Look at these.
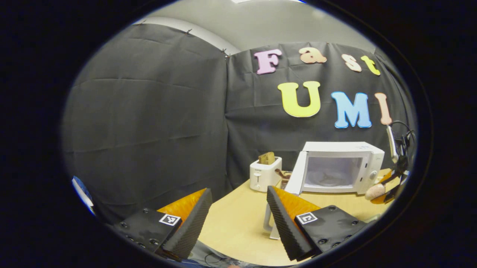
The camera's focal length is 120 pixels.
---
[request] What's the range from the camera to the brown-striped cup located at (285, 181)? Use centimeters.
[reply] around 55.3cm
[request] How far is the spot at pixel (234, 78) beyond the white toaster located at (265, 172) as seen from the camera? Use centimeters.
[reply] around 50.6cm
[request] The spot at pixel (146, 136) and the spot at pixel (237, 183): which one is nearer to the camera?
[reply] the spot at pixel (146, 136)
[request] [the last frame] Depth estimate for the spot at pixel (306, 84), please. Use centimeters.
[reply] around 76.0cm
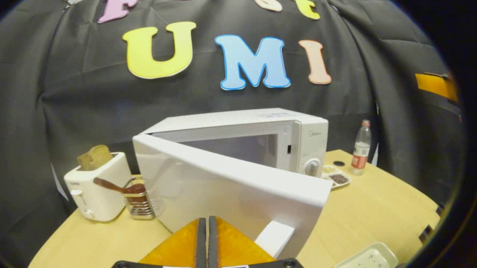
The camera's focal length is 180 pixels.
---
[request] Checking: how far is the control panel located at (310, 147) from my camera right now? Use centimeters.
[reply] around 38.6cm
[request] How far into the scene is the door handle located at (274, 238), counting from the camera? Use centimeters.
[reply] around 11.2cm
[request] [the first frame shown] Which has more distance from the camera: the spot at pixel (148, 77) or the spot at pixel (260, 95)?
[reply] the spot at pixel (260, 95)
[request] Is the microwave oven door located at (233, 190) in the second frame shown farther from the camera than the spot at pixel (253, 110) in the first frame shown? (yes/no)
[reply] no
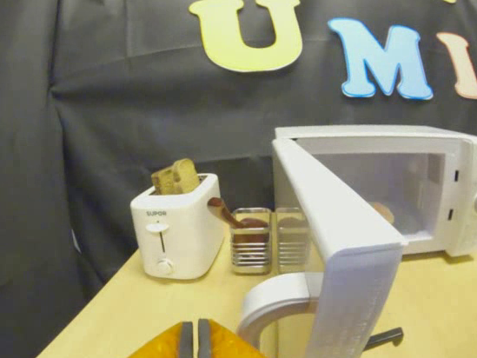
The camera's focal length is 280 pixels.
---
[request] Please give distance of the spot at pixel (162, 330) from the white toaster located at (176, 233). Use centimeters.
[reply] around 19.1cm
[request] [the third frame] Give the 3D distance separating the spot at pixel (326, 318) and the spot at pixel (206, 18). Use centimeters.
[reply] around 92.2cm
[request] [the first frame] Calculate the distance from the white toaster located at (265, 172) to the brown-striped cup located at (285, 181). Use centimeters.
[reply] around 12.5cm
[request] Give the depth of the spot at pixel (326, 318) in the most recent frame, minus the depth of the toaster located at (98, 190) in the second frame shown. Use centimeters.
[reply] -21.0cm
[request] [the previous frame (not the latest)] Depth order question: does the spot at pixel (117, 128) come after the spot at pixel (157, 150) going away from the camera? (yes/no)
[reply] yes
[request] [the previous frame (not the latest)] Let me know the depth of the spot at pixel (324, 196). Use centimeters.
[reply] around 10.7cm
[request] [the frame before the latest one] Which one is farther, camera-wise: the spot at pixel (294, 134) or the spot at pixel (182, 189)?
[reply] the spot at pixel (294, 134)
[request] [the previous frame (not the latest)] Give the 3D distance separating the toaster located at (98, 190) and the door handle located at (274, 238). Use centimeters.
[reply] around 44.6cm
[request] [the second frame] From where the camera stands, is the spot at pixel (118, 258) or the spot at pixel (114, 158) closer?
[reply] the spot at pixel (118, 258)
